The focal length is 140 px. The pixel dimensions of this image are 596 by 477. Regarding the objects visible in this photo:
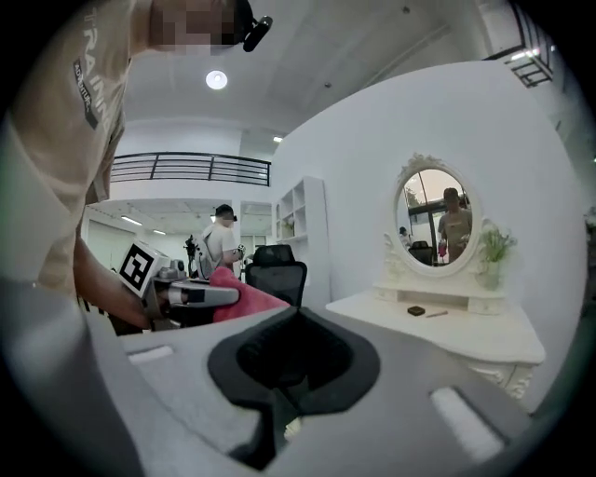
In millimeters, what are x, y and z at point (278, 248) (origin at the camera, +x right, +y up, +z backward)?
(-168, -94, -1216)

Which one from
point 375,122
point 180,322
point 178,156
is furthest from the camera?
point 178,156

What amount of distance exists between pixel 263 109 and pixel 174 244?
5.460 meters

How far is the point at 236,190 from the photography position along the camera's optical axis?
10.691ft

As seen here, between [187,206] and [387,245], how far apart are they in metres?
4.328

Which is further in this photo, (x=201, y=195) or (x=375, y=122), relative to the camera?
(x=201, y=195)

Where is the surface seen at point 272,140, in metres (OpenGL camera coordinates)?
(-0.842, 3.181, -4.031)

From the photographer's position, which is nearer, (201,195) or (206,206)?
(201,195)

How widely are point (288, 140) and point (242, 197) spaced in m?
1.732

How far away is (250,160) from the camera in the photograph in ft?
11.780

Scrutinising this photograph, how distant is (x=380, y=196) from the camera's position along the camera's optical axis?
0.965 m

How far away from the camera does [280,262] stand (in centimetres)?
120.7

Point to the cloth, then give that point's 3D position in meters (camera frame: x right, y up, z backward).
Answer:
(243, 301), at (-0.089, -0.104, -0.209)

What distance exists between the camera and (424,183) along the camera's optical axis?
2.316 feet

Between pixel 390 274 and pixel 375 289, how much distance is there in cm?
15.4

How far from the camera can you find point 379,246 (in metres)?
0.974

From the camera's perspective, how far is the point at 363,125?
3.408ft

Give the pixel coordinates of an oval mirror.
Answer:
(435, 216)

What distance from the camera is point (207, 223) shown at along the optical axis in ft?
13.604
